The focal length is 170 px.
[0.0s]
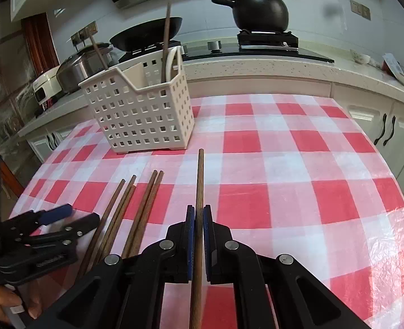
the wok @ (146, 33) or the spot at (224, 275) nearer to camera the spot at (224, 275)
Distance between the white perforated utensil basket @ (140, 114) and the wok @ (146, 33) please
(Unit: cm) approximately 47.0 cm
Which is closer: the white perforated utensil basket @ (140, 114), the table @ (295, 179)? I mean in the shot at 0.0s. the table
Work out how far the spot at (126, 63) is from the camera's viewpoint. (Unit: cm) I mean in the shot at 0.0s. approximately 24.4 cm
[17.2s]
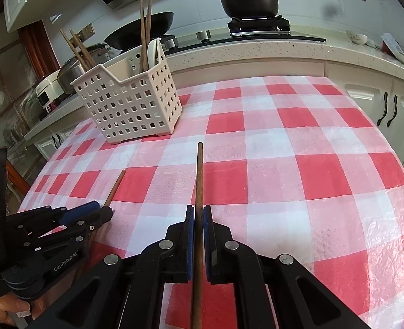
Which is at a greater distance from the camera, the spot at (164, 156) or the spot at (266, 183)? the spot at (164, 156)
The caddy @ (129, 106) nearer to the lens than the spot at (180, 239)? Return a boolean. false
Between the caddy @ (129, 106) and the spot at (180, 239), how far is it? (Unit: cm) approximately 22.4 cm
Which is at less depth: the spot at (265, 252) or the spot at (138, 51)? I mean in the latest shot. the spot at (265, 252)
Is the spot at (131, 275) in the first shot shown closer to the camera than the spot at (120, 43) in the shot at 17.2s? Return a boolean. true
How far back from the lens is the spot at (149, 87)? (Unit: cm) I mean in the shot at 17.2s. approximately 21.2 cm
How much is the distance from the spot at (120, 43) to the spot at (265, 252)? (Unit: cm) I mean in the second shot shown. approximately 76.3 cm
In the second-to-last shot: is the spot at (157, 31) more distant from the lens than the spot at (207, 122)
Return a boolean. true
